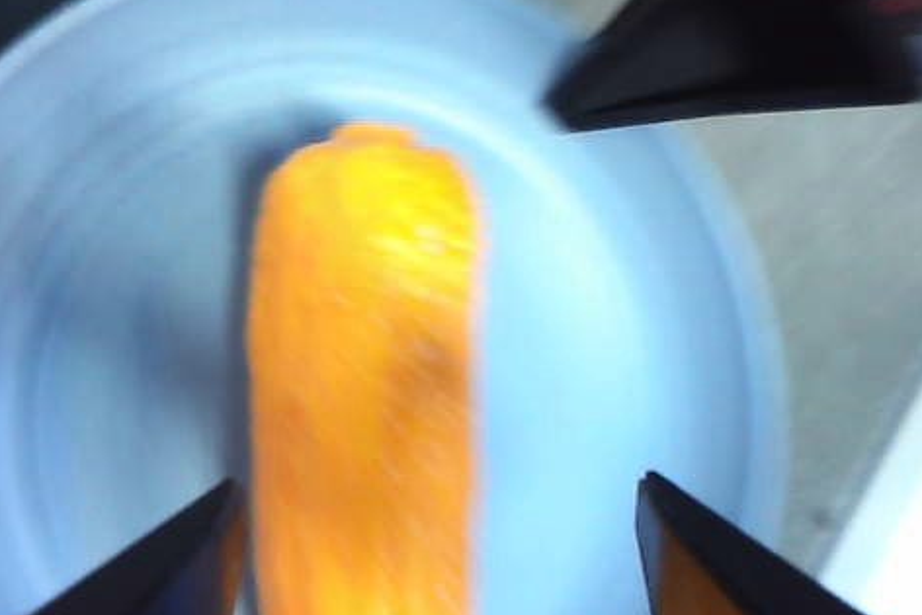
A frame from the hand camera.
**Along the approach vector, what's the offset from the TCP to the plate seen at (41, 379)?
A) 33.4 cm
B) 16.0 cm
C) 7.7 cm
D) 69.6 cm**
C)

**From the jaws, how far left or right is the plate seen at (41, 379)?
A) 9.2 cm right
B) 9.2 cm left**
B)

